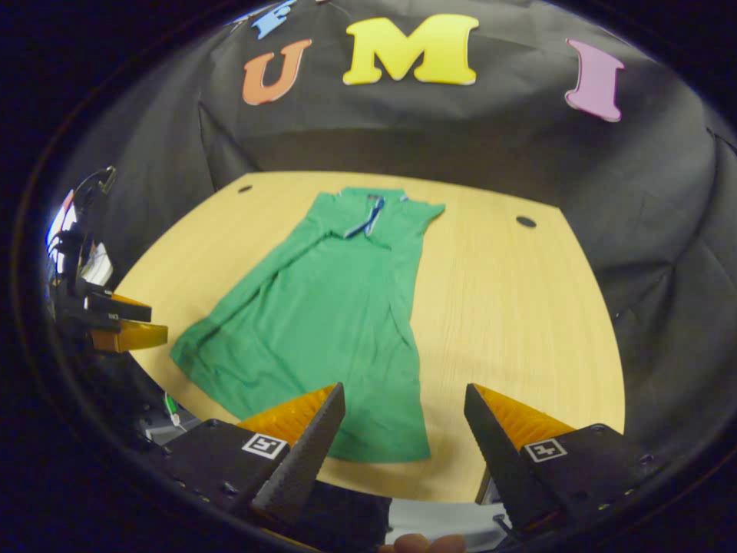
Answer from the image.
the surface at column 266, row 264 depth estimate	39 cm
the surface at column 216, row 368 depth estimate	26 cm
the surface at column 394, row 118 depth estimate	51 cm
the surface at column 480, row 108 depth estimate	40 cm
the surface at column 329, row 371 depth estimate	27 cm
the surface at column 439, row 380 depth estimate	25 cm
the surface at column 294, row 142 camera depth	66 cm
